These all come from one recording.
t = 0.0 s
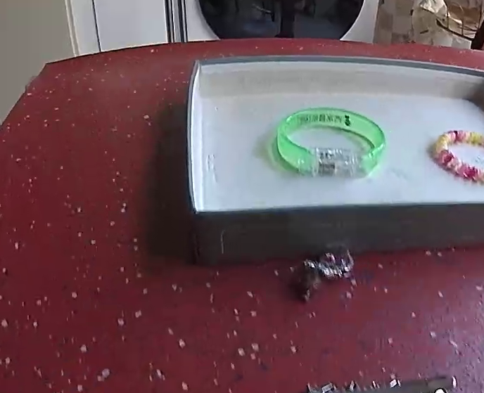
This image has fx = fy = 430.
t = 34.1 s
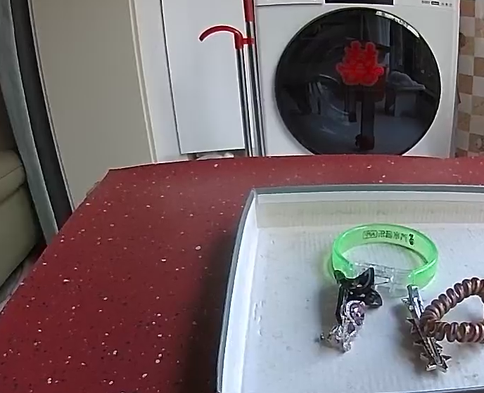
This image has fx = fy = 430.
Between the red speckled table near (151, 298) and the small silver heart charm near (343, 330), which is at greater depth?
The red speckled table.
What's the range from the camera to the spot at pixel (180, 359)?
23.7 cm.
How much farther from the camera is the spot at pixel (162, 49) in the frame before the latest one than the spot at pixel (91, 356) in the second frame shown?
25.9 cm.
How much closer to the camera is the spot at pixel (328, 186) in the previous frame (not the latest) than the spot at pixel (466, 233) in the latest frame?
5.2 cm.
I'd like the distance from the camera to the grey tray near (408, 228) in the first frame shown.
21.4 cm.
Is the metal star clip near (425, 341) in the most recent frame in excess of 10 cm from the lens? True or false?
True.
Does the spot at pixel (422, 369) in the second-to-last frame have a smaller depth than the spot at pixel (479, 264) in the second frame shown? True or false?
True.
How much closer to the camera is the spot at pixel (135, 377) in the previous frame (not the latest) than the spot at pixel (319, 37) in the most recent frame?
100.9 cm.
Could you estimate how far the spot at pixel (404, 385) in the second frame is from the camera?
19.5 cm.
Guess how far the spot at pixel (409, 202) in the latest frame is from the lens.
33.9 cm.
